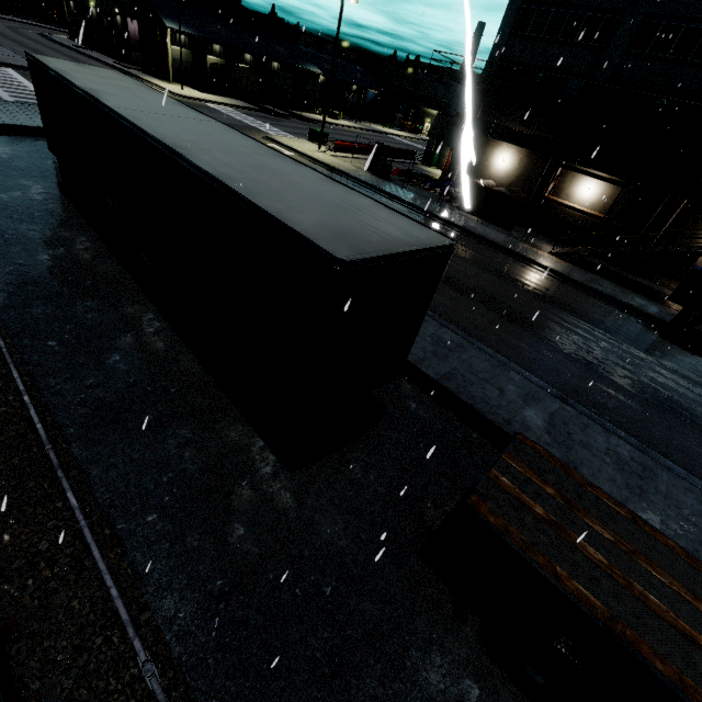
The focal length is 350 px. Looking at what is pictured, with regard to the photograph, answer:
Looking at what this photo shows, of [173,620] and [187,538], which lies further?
[187,538]

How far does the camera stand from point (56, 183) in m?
13.6

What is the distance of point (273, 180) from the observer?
606 centimetres

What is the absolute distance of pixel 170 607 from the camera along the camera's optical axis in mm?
4207

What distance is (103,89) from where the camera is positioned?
9.22 m

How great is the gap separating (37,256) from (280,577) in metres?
10.3

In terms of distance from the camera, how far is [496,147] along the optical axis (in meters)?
28.9

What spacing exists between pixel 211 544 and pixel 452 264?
14841mm

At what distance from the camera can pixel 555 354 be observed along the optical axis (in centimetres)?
1173

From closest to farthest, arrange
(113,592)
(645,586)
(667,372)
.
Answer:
(113,592), (645,586), (667,372)

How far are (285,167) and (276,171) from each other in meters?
0.56

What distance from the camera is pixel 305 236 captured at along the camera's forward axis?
4.29 meters

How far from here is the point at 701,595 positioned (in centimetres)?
447

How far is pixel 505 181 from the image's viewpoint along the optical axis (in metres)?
29.2

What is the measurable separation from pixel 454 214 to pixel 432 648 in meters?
23.7

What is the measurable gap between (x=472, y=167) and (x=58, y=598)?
3547cm

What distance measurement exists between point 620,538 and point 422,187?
94.1 ft

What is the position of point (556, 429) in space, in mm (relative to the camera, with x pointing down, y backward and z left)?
(1840, -8234, -4825)

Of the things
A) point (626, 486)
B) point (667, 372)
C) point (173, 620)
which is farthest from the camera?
point (667, 372)

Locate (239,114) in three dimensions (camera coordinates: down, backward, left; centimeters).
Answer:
(-2595, -3853, 1222)

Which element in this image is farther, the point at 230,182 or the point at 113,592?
the point at 230,182

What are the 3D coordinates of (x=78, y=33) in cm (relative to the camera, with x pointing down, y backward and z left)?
(-5123, -5662, 4397)

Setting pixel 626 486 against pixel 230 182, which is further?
pixel 626 486
